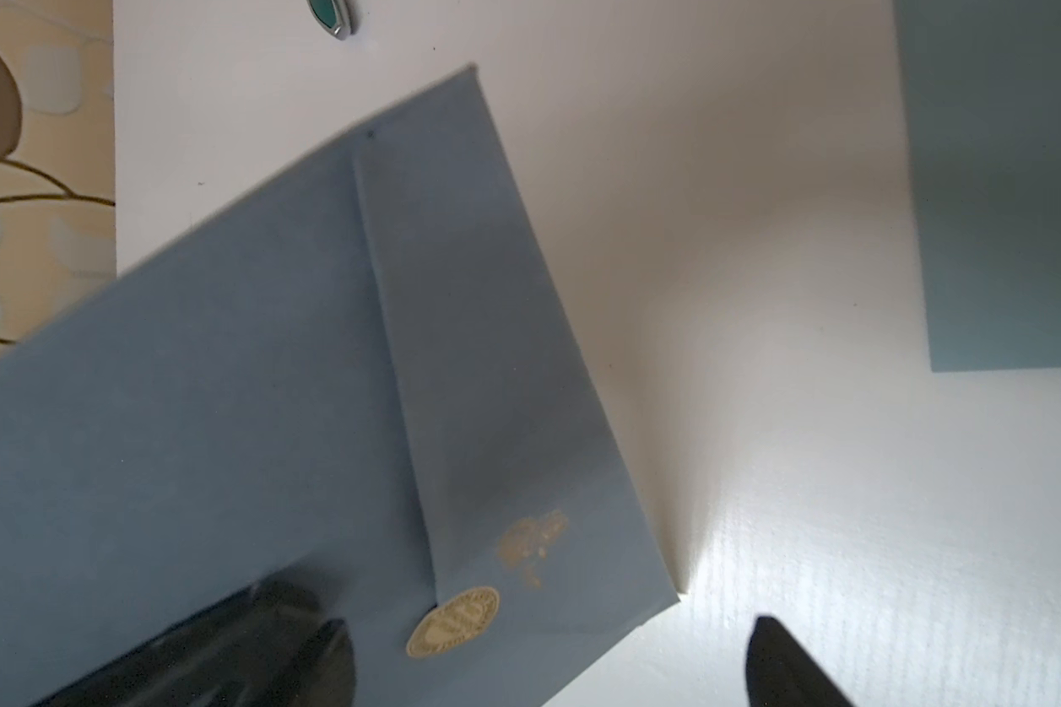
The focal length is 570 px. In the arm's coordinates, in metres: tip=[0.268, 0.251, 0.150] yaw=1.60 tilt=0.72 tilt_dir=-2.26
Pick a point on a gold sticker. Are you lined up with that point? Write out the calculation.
Gold sticker: pixel (453, 623)
Spot straight below the gripper: (756, 474)
Offset right in the picture ≈ -0.051 m
Offset up in the picture ≈ -0.022 m
Picture right, in the arm's axes = (cos(yaw), sin(yaw)) = (cos(1.60), sin(1.60)) = (-0.029, 1.000)
Picture up, in the arm's axes = (-sin(yaw), cos(yaw)) = (-1.000, -0.029)
Move = offset right · picture right + offset up · picture up = -0.051 · (-0.029, 1.000) + (-0.022) · (-1.000, -0.029) = (0.023, -0.050) m
Goal = tip + move = (0.268, 0.251) + (0.023, -0.050) = (0.291, 0.201) m
Length of the move = √(0.023² + (-0.050)²) = 0.055 m
Lined up (within 0.02 m)? 0.055 ≥ 0.02, so no
